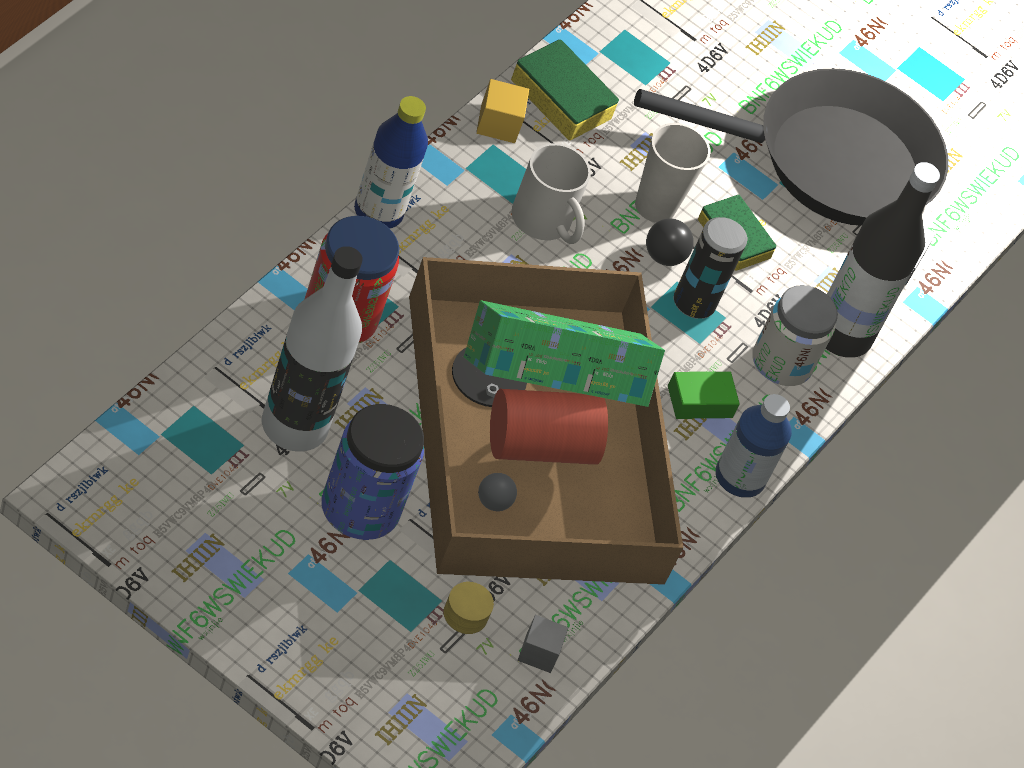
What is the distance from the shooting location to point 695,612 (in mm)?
4514

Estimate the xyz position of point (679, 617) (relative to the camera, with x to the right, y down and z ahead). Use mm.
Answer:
(229, 319, 4503)

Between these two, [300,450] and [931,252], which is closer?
[300,450]

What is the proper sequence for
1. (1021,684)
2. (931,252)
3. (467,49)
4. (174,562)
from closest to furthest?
(174,562), (931,252), (1021,684), (467,49)

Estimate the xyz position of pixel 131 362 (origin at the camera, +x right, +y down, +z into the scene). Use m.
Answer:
(-0.524, -0.030, 4.537)

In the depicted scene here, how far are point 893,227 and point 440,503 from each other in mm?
618

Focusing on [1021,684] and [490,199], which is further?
[1021,684]

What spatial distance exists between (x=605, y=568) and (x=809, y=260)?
57.6 centimetres

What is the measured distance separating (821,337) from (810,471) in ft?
3.050

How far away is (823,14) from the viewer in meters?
4.252

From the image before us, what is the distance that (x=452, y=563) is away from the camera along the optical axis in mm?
3579

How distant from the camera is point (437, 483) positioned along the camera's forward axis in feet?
11.864

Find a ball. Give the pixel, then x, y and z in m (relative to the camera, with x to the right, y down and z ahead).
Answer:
(669, 242), at (0.186, -0.167, 3.891)

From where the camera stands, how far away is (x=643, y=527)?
3693 mm

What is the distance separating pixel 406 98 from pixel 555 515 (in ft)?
1.653

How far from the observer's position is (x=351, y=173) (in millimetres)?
4833

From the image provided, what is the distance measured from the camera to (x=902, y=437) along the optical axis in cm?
478.6

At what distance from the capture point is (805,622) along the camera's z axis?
14.923 ft
